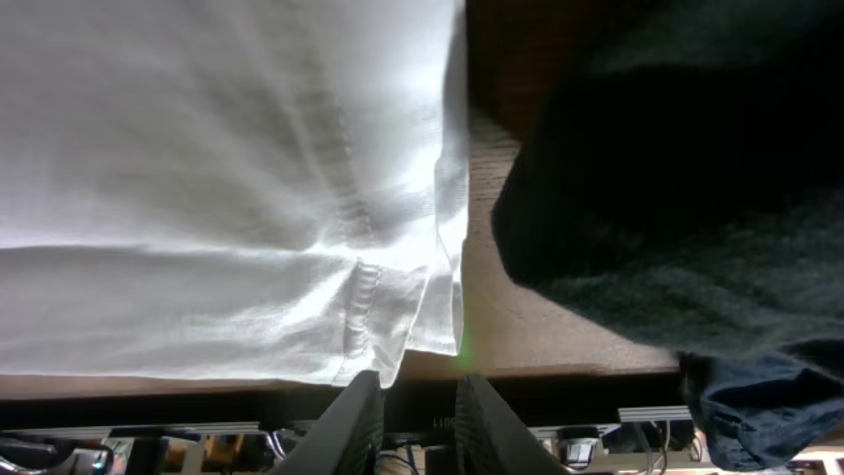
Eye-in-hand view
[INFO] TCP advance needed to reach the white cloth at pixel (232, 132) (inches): 0.5
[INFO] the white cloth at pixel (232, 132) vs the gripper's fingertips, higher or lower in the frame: higher
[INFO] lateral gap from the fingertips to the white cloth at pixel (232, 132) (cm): 3.7 to the left
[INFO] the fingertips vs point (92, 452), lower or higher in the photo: higher
